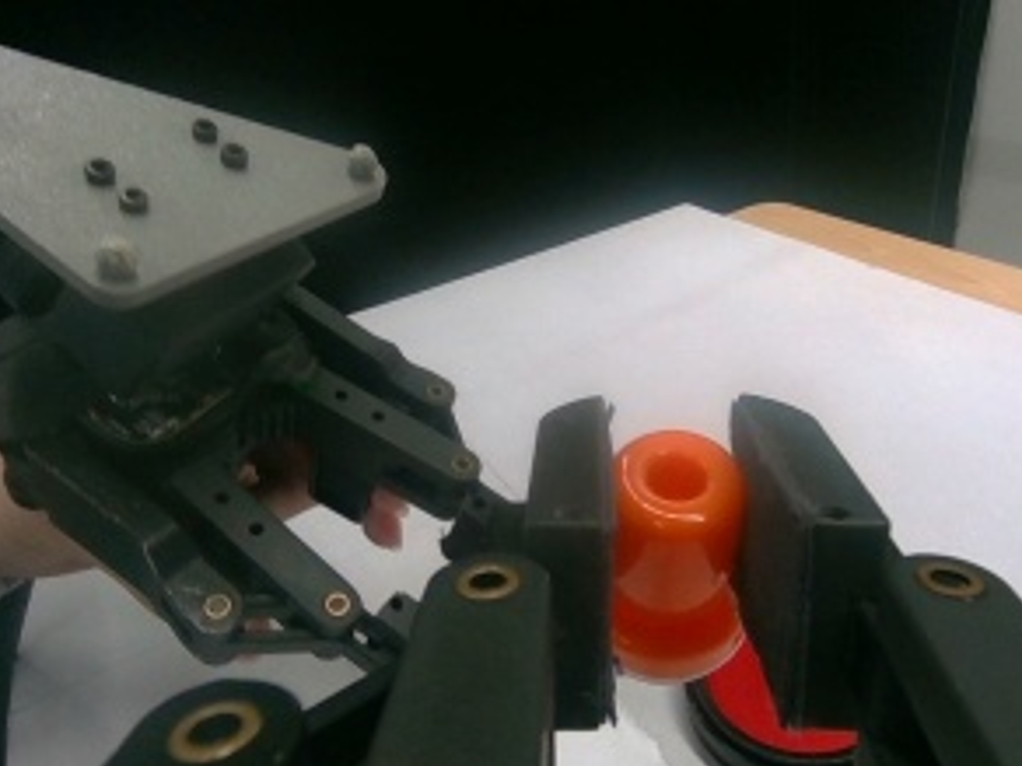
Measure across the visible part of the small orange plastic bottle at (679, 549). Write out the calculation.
Real size ≈ 3.3 cm
Edges: (679, 431), (679, 683)
Apparent size = 683 − 431 = 252 px
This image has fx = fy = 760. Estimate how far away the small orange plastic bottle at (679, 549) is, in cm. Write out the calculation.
Distance from the camera = focal length × real size ÷ apparent size = 760 × 3.3 ÷ 252 = 10.0 cm
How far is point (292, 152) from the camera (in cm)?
14.0
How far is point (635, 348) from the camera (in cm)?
44.1
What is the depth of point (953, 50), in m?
1.234
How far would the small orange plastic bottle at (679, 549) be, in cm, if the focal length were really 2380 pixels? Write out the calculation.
Distance from the camera = focal length × real size ÷ apparent size = 2380 × 3.3 ÷ 252 = 31.2 cm
